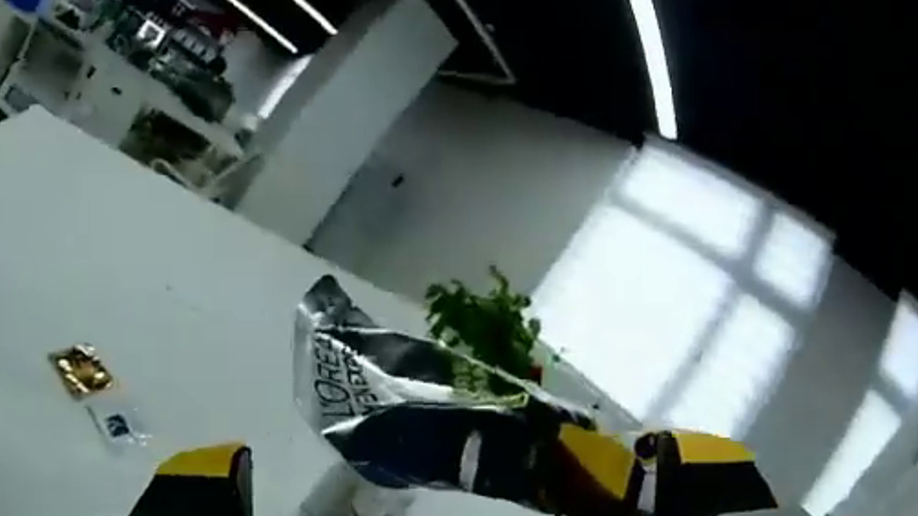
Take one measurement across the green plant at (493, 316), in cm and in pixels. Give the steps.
True size ≈ 37.0 cm
Edges: (431, 285), (537, 338)
Size in pixels = sqrt((537 - 431)^2 + (338 - 285)^2) = 119 px
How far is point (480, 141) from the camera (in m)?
3.41
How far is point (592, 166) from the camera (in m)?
2.81
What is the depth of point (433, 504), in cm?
49.7
